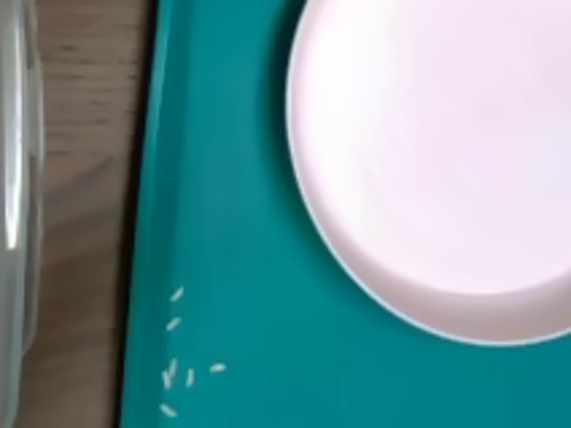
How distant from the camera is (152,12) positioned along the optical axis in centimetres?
33.1

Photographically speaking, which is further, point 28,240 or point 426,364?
point 426,364

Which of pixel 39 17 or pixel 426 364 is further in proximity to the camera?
pixel 426 364

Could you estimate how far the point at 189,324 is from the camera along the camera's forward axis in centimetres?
33.9

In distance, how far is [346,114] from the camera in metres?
0.34

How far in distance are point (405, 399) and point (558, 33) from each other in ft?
0.55

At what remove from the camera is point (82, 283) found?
32.9cm

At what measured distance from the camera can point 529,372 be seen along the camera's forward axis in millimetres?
380

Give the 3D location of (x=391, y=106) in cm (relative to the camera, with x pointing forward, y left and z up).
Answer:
(34.9, -4.2, 4.3)

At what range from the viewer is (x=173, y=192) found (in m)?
0.33

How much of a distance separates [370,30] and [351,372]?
0.14 meters

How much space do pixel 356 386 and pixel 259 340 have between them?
0.149ft

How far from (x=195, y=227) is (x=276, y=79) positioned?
0.218 feet

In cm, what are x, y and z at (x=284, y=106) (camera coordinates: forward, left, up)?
(34.6, 0.1, 4.3)

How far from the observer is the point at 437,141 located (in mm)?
355

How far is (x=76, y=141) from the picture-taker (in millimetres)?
326

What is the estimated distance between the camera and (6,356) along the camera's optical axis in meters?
0.31

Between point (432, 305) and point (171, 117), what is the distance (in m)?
0.13

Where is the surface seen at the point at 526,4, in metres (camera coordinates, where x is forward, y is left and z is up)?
(0.364, -0.101, 0.088)
